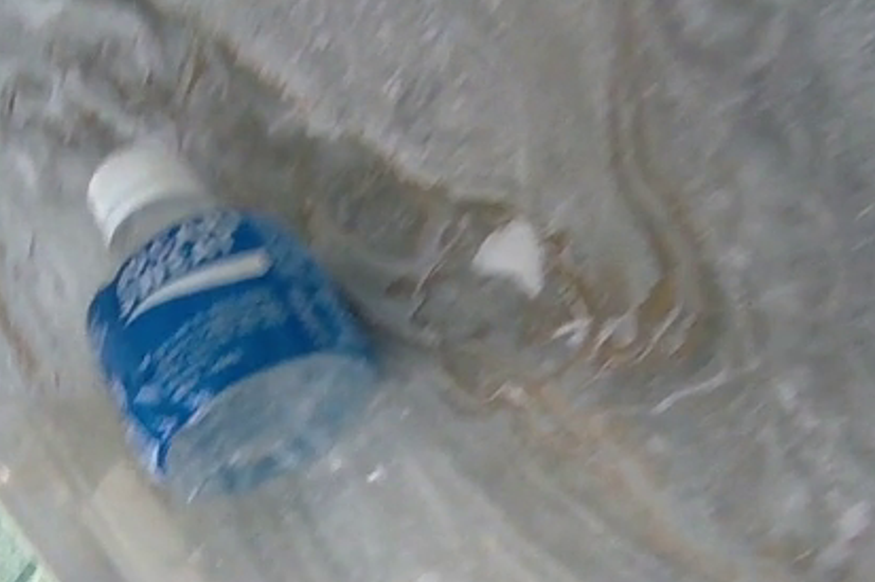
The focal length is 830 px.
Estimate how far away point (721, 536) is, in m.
0.194
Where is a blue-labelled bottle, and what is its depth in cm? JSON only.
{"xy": [234, 354], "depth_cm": 18.8}
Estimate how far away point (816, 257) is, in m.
0.189
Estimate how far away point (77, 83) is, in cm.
29.9
